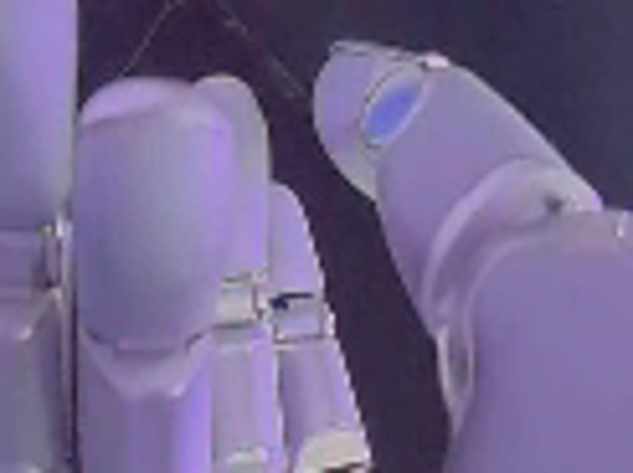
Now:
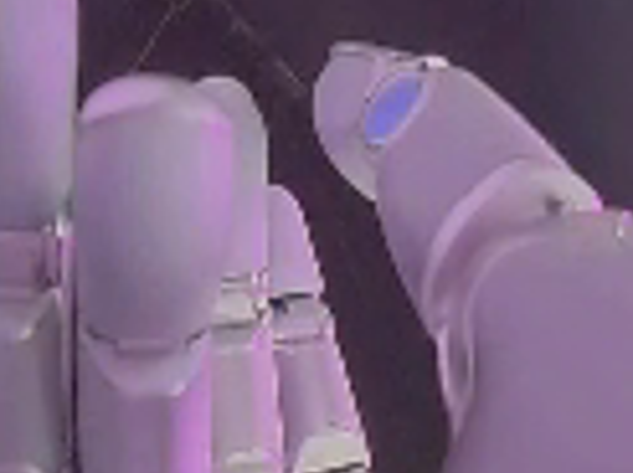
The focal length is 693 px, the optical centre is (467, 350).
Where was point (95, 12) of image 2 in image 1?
[92, 12]
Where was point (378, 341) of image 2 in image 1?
[378, 340]
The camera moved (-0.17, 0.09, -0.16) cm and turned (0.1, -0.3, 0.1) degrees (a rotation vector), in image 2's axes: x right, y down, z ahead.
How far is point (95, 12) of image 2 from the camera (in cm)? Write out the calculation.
Same point in image 1: (92, 12)
Lens distortion: too large to triangulate
Estimated depth ≈ 75.0 cm
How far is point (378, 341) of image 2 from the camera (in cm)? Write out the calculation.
Same point in image 1: (378, 340)
Lens distortion: small
Without the rotation = (378, 340) rotated by (-0.1, 0.3, -0.1) degrees = (382, 341)
Shift in x = 382 - 378 = 4 px, too small to triangulate
Estimated depth ≈ 98.2 cm
